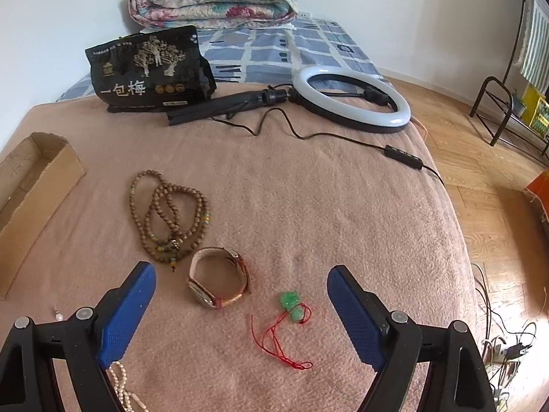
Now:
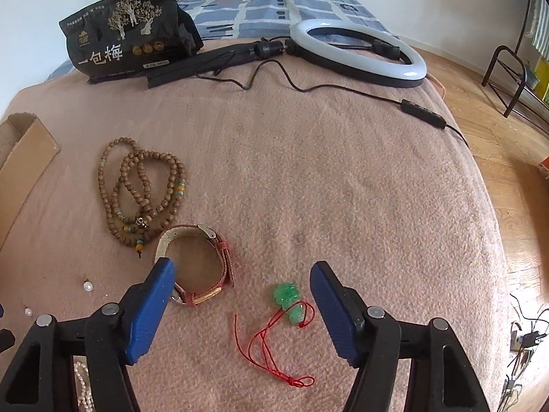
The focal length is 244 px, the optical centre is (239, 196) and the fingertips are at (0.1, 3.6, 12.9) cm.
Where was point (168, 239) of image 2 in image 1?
[197, 258]
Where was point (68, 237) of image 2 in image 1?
[101, 253]
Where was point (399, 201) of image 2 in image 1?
[376, 231]
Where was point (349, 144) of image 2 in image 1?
[339, 185]
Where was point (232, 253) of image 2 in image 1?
[249, 269]
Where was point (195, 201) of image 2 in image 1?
[217, 229]
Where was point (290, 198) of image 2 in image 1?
[292, 228]
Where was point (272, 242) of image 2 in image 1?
[279, 261]
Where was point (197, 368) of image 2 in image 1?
[221, 357]
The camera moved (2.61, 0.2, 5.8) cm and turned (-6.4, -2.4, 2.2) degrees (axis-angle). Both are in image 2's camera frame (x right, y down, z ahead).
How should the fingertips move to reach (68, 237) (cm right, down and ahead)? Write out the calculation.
In image 1: (101, 253)
Lens distortion: too large to triangulate
Estimated depth ≈ 19.9 cm
Right of the camera ≈ -17.2 cm
Down from the camera ≈ 4.1 cm
Offset = (right, down, depth) − fingertips = (-17.2, 4.1, 19.9) − (0.1, 3.6, 12.9) = (-17.3, 0.5, 7.0) cm
Would closing now pinch that exact spot? no
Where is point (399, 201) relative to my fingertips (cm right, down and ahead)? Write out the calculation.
In image 1: (376, 231)
Lens distortion: too large to triangulate
Estimated depth ≈ 18.4 cm
Right of the camera ≈ 14.3 cm
Down from the camera ≈ 0.4 cm
Offset = (right, down, depth) − fingertips = (14.3, 0.4, 18.4) − (0.1, 3.6, 12.9) = (14.2, -3.2, 5.5) cm
Would closing now pinch that exact spot? no
